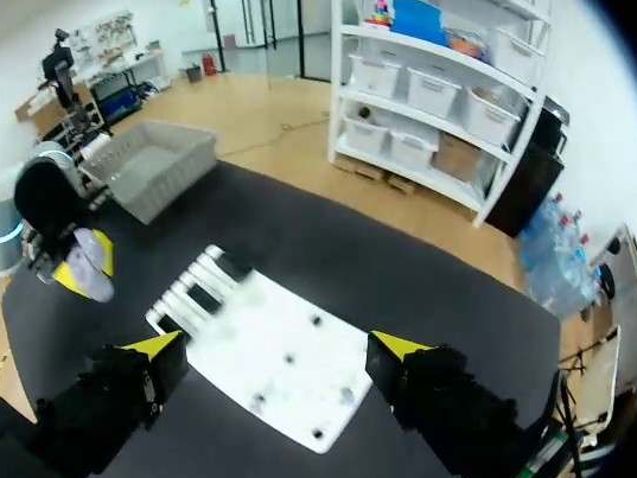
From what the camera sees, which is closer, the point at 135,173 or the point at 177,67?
the point at 135,173

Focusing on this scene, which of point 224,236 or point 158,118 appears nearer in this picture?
point 224,236

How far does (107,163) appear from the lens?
484mm

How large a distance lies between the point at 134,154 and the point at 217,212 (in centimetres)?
41.4

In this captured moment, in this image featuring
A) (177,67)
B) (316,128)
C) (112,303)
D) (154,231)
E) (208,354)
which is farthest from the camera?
(177,67)

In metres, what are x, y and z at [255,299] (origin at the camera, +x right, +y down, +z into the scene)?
(-0.082, 0.080, 0.318)

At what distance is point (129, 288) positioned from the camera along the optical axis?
31.1 centimetres

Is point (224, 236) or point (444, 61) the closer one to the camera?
point (224, 236)

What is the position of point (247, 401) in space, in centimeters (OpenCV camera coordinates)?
(-7.6, 18.8, 23.6)

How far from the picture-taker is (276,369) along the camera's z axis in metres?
0.265

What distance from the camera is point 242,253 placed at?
0.370m

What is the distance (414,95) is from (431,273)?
3.983 ft

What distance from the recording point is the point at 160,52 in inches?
111.48

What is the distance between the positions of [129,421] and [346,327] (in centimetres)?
28.3

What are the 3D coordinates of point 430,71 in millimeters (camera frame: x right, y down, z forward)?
(663, -939, 1085)

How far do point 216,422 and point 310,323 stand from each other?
0.573ft

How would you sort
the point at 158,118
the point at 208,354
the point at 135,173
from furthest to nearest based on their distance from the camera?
the point at 158,118 → the point at 135,173 → the point at 208,354

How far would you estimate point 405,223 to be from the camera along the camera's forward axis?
1451 millimetres

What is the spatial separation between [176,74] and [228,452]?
5.371 meters

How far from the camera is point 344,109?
5.069 feet

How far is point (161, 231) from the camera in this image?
38.5 cm

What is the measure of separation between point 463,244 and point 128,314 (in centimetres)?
161.6

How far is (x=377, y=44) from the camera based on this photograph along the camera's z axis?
1347 mm
